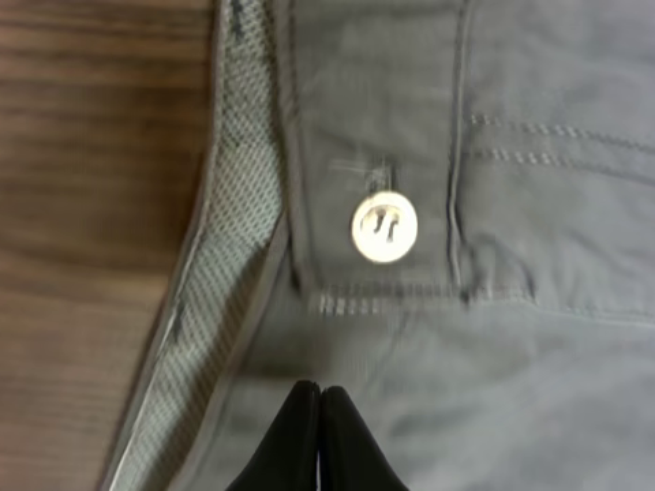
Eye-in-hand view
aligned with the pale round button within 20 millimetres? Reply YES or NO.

NO.

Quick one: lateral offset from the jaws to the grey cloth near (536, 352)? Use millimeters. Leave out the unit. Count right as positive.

62

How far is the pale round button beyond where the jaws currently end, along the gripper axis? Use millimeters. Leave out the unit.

31

